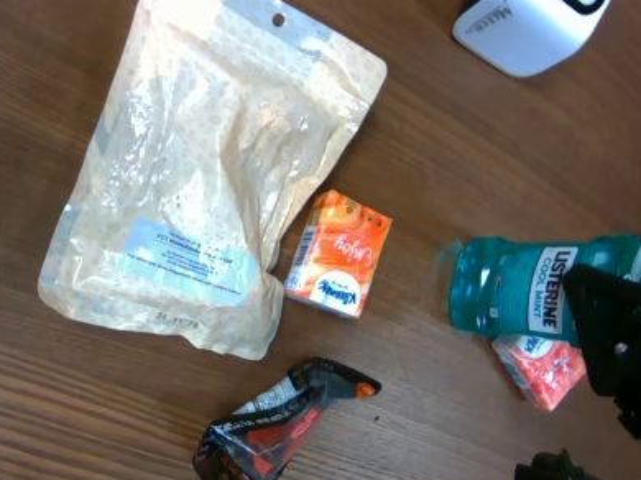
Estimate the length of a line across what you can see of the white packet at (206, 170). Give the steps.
True span ≈ 13.3 cm
Edges: (95, 130), (301, 205)
Apparent span = √((301 - 95)² + (205 - 130)²) = 219 px
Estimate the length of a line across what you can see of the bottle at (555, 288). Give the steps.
True span ≈ 6.3 cm
Edges: (555, 244), (557, 340)
Apparent span = √((557 - 555)² + (340 - 244)²) = 96 px
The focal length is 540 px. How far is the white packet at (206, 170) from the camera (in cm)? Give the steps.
Distance from the camera = focal length × true span / apparent span = 540 × 13.3 / 219 = 32.8 cm
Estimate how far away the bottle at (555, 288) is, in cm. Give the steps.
Distance from the camera = focal length × true span / apparent span = 540 × 6.3 / 96 = 35.4 cm
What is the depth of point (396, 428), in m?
0.413
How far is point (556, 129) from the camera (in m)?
0.463
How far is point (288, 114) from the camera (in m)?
0.336
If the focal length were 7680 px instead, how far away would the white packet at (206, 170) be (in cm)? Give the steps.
Distance from the camera = focal length × true span / apparent span = 7680 × 13.3 / 219 = 466.4 cm
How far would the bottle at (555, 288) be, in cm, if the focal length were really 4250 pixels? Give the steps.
Distance from the camera = focal length × true span / apparent span = 4250 × 6.3 / 96 = 278.9 cm
